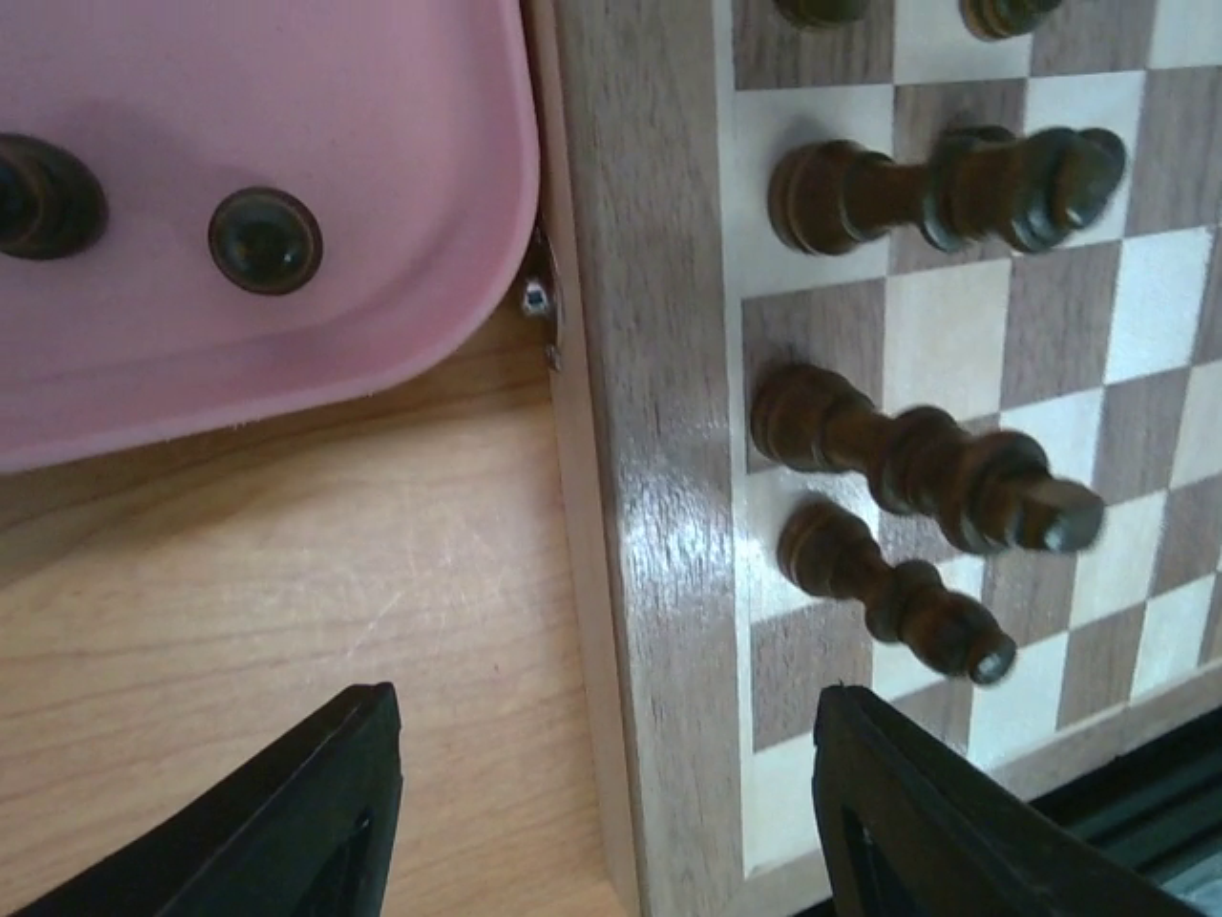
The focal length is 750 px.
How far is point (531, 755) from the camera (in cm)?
16.1
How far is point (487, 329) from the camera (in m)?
0.132
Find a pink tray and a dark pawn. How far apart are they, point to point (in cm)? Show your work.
Pink tray: pixel (384, 109), depth ≈ 11.3 cm
Dark pawn: pixel (829, 554), depth ≈ 13.0 cm
Offset in the image plane ≈ 10.1 cm
Depth offset = 13.0 - 11.3 = 1.7 cm
Straight-line distance = sqrt(offset in the image plane^2 + depth offset^2) = sqrt(10.1^2 + 1.7^2) = 10.2 cm
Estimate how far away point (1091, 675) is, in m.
0.190
